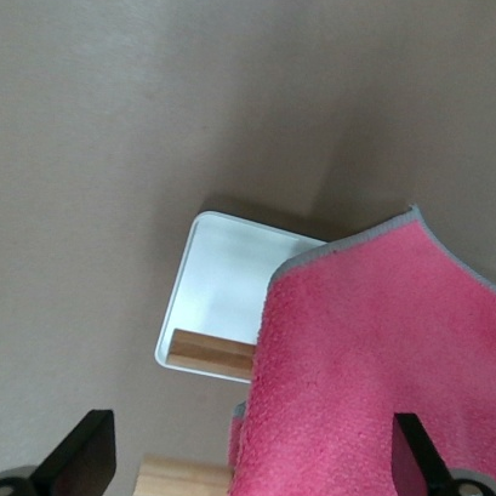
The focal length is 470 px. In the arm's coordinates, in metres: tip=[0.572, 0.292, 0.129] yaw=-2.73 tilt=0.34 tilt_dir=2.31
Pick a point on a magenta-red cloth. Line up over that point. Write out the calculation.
Magenta-red cloth: at (382, 326)
Spot straight below the gripper: (252, 385)
Gap right in the image ~ 0.063 m
Gap up in the image ~ -0.001 m
Image right, in the arm's axes = (cos(yaw), sin(yaw)) = (cos(-2.73), sin(-2.73)) = (-0.916, -0.400)
Image up, in the arm's axes = (-sin(yaw), cos(yaw)) = (0.400, -0.916)
Move = gap right * image right + gap up * image up = 0.063 * (-0.916, -0.400) + (-0.001) * (0.400, -0.916) = (-0.058, -0.024) m
Goal = tip + move = (0.572, 0.292) + (-0.058, -0.024) = (0.514, 0.268) m
Length of the move = sqrt((-0.058)**2 + (-0.024)**2) = 0.063 m
Lined up to begin with (within 0.02 m)? 0.063 >= 0.02, so no
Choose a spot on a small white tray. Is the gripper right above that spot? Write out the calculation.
Small white tray: at (231, 257)
Spot straight below the gripper: (252, 385)
Gap right in the image ~ -0.006 m
Gap up in the image ~ 0.003 m
Image right, in the arm's axes = (cos(yaw), sin(yaw)) = (cos(-2.73), sin(-2.73)) = (-0.916, -0.400)
Image up, in the arm's axes = (-sin(yaw), cos(yaw)) = (0.400, -0.916)
Move = gap right * image right + gap up * image up = -0.006 * (-0.916, -0.400) + 0.003 * (0.400, -0.916) = (0.007, 0.000) m
Goal = tip + move = (0.572, 0.292) + (0.007, 0.000) = (0.579, 0.292) m
Length of the move = sqrt(0.007**2 + 0.000**2) = 0.007 m
Lined up (within 0.02 m)? 0.007 < 0.02, so yes
